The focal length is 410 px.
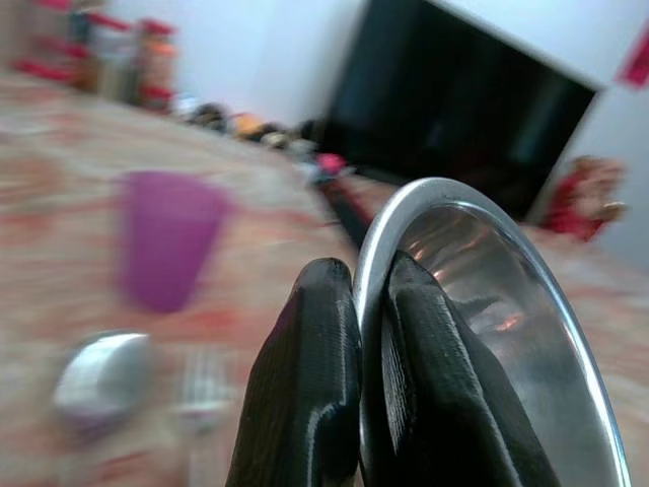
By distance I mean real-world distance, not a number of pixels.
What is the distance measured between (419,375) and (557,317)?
0.136 m

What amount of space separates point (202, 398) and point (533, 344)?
165 millimetres

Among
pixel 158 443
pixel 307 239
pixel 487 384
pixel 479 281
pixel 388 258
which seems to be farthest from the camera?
pixel 307 239

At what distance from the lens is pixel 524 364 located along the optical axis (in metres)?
0.170

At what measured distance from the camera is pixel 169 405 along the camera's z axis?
0.687 feet

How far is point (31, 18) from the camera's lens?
2.930 feet

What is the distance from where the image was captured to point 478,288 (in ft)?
0.547

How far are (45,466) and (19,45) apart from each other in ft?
3.415

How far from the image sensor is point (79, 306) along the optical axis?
0.253 m

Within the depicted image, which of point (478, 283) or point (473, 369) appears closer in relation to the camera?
point (473, 369)

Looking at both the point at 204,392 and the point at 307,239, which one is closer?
the point at 204,392

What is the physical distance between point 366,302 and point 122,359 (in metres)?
0.168

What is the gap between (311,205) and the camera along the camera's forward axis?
574mm

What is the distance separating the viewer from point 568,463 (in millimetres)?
154

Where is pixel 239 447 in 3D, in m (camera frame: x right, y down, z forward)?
(-0.013, 0.029, 0.059)

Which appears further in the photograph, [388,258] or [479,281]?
[479,281]

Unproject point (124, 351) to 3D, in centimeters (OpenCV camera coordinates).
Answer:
(-10.3, 5.2, 20.4)

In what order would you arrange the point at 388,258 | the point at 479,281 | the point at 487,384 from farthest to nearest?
1. the point at 479,281
2. the point at 388,258
3. the point at 487,384

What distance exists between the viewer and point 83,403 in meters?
0.191

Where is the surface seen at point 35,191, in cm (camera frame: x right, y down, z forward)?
(-26.0, -4.9, 35.9)

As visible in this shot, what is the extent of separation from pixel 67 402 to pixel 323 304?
0.186 meters

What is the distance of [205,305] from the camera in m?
0.294
